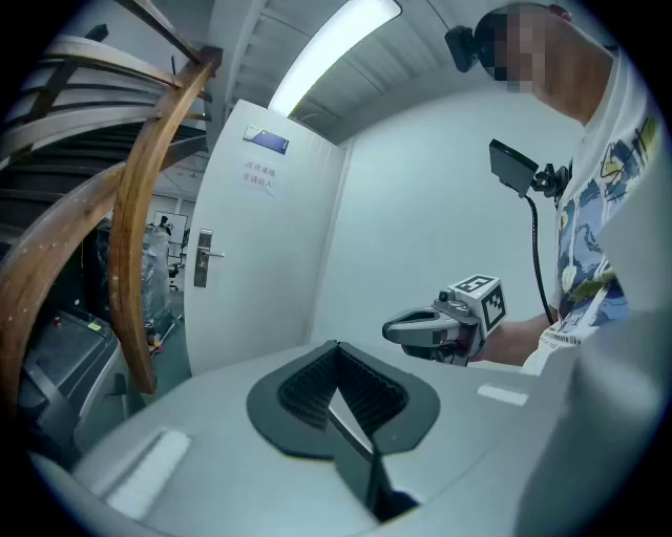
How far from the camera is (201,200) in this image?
0.663 m

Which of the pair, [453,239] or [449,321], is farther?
[453,239]

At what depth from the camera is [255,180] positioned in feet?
2.655

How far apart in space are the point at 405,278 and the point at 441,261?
178mm

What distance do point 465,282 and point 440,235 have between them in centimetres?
48.5

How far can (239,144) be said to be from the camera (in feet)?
2.305

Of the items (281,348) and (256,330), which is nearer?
(256,330)

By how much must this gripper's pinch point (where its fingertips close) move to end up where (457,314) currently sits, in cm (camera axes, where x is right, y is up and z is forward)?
(15.8, -1.2, 6.8)

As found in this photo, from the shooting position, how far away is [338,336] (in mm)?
958

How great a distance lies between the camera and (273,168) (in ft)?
2.792

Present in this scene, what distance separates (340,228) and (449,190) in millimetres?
680

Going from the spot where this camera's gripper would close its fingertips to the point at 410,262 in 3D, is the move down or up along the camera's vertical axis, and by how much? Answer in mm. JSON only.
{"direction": "up", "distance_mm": 68}

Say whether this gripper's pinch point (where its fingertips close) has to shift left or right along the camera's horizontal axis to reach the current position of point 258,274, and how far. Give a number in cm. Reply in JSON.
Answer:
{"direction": "left", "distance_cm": 47.5}

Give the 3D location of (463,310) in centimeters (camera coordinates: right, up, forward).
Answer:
(17.1, -6.0, 17.2)

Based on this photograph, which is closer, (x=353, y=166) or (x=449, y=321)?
(x=449, y=321)

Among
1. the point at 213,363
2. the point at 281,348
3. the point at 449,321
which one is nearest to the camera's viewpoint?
the point at 449,321

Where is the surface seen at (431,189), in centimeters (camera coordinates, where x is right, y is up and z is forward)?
(45.5, 36.2, 63.7)

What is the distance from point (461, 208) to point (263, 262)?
3.511ft

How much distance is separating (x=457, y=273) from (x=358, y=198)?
714mm

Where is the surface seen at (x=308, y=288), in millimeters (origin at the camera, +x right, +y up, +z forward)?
(-194, -170, 1142)

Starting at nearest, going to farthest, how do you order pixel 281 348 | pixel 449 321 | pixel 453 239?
pixel 449 321
pixel 453 239
pixel 281 348

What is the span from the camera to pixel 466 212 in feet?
1.706

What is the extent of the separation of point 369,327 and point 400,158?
966 millimetres

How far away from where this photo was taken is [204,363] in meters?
0.767

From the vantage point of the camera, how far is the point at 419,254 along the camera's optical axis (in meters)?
0.666

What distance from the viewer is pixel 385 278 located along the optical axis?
2.556 ft

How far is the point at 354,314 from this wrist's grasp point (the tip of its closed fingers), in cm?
82.5
